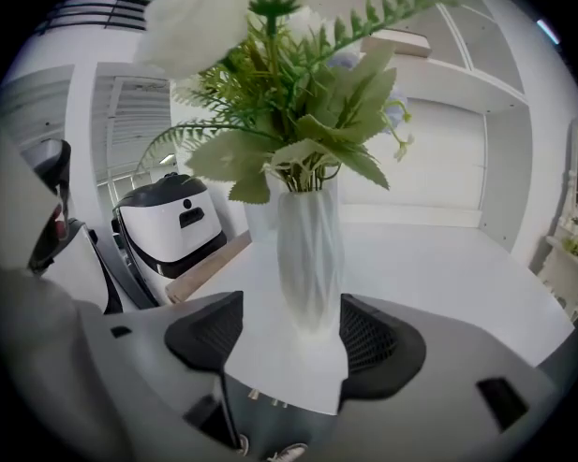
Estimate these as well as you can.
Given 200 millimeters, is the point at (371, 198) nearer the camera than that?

no

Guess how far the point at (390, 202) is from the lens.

51 centimeters

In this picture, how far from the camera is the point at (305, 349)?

20 centimeters

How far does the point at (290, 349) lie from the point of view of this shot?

20 centimeters

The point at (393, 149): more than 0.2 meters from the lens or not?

yes

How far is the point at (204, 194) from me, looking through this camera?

80 centimeters

